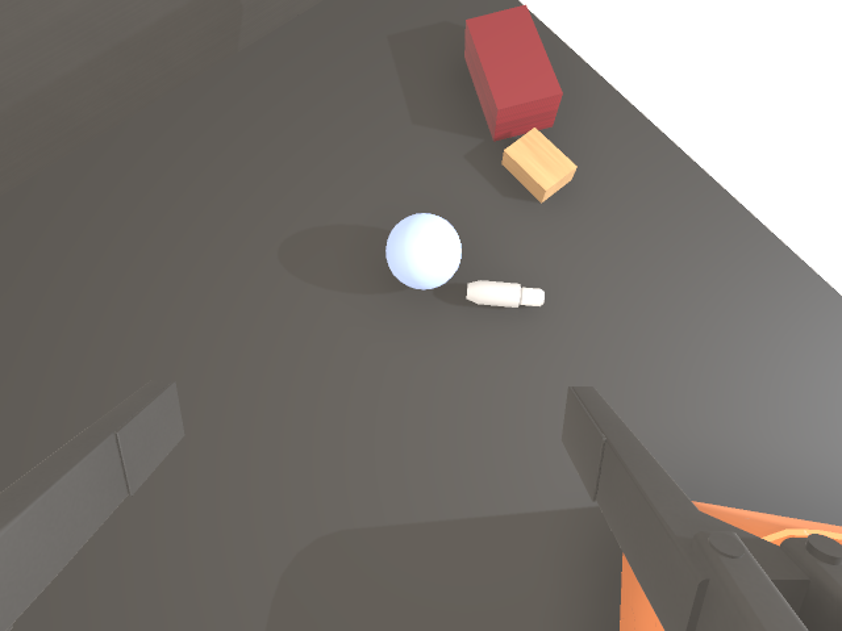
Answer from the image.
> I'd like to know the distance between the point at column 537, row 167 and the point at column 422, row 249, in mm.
97
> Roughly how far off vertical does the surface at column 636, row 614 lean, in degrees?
0
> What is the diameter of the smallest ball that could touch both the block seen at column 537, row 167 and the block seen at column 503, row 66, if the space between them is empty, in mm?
7
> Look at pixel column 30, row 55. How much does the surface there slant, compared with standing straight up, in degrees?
0
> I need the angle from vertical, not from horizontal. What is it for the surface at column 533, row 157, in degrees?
90
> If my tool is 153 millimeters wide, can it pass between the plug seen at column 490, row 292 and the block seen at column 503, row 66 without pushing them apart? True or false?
false
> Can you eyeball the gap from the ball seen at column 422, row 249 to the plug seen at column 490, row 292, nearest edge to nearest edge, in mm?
10
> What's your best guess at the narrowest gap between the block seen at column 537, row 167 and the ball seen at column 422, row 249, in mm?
61
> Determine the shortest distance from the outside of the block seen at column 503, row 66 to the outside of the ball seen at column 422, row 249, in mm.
76
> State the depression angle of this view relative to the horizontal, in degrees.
74
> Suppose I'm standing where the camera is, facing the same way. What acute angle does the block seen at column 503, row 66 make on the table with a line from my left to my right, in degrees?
76
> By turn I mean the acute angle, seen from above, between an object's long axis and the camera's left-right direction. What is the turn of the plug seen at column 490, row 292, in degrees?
7
